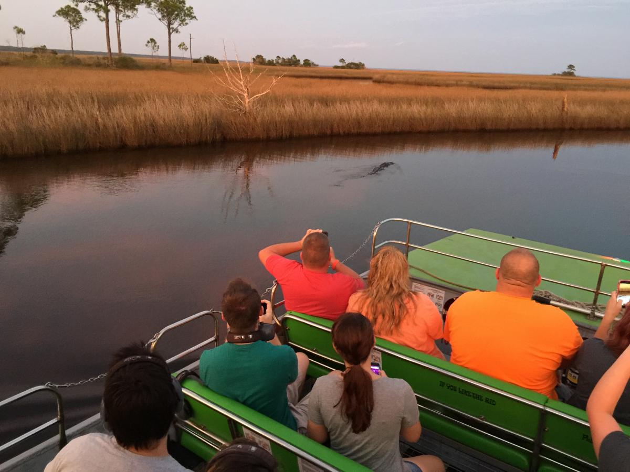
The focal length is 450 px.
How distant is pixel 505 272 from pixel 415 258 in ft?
12.7

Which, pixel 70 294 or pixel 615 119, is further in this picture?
pixel 615 119

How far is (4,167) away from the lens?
11891mm

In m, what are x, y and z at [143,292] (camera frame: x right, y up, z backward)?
(-2.41, -0.80, -6.33)

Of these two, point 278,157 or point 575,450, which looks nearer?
point 575,450

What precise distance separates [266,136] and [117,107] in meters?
5.49

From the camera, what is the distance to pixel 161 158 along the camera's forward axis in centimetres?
1444

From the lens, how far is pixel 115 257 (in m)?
7.46

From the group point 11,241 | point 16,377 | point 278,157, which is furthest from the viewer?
point 278,157

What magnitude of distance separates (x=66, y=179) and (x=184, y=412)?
11201mm

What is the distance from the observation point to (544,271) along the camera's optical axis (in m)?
6.03

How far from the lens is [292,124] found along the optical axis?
18234mm

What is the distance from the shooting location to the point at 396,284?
2721 mm

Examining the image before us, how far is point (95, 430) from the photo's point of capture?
298 centimetres

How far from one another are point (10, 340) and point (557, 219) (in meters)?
11.3

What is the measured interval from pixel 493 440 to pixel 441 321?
27.0 inches

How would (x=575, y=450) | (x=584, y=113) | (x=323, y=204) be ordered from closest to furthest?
(x=575, y=450), (x=323, y=204), (x=584, y=113)

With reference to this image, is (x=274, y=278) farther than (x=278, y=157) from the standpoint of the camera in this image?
No

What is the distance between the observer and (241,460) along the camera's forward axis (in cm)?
110

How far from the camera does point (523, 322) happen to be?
245cm

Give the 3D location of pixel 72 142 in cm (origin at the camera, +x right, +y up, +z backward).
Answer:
(-732, 281, -1359)

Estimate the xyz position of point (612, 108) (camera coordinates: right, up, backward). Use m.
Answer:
(16.41, 7.02, -24.86)

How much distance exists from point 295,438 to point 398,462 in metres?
0.63
